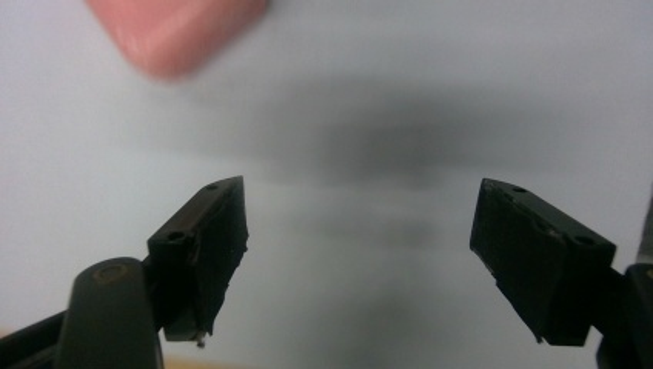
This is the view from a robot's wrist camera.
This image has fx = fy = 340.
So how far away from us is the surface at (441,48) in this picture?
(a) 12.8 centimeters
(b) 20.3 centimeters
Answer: a
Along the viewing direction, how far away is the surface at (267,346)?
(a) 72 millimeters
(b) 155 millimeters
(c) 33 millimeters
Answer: b
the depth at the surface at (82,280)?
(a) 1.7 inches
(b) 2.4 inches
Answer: b
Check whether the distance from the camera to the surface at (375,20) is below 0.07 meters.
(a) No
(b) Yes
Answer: a
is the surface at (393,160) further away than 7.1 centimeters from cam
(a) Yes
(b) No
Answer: a
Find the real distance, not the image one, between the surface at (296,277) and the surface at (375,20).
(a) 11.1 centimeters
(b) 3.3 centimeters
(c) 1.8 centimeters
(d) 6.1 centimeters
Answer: a
